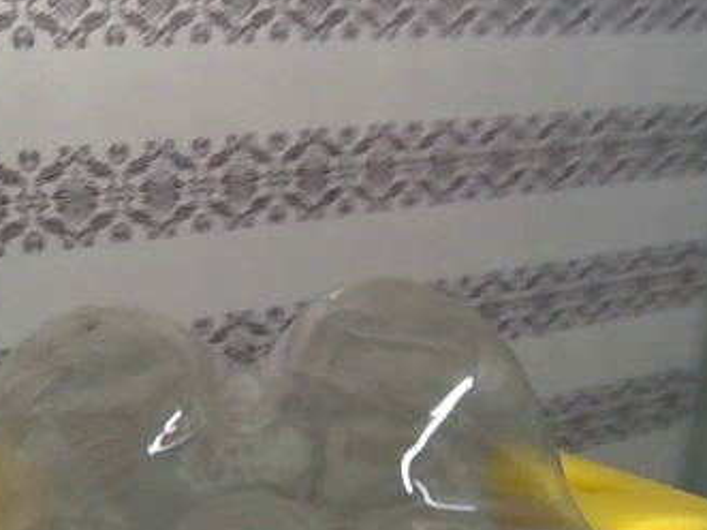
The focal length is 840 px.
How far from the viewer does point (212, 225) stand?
599mm

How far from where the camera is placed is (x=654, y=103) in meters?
0.790

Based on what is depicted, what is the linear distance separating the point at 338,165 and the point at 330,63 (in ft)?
0.257

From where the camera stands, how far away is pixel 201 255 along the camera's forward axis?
60.2cm

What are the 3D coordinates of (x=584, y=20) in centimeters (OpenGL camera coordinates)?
(19.2, 20.6, -72.1)

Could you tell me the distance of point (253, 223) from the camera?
0.615 meters

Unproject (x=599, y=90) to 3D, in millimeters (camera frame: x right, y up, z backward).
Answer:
(210, 152, -752)

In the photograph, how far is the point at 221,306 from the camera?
62.2 centimetres

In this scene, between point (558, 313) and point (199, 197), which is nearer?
point (199, 197)

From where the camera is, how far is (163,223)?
0.578 m

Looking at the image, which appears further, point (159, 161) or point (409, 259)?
point (409, 259)

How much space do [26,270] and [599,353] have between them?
0.550m

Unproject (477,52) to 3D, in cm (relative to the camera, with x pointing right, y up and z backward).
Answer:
(9.7, 16.9, -67.4)

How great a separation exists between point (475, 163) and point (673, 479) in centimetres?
46.8

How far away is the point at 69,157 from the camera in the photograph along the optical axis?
52.9 centimetres

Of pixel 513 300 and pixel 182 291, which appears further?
pixel 513 300

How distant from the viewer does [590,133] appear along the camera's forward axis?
0.761 meters

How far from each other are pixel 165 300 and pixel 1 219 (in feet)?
0.437

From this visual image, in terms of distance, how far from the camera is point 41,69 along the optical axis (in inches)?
19.76

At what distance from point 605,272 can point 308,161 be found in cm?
33.9

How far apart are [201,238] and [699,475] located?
2.068 ft

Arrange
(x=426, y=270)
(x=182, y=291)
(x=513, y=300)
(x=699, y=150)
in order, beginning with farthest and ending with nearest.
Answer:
(x=699, y=150) → (x=513, y=300) → (x=426, y=270) → (x=182, y=291)

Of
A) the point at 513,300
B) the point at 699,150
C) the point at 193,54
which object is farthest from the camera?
the point at 699,150
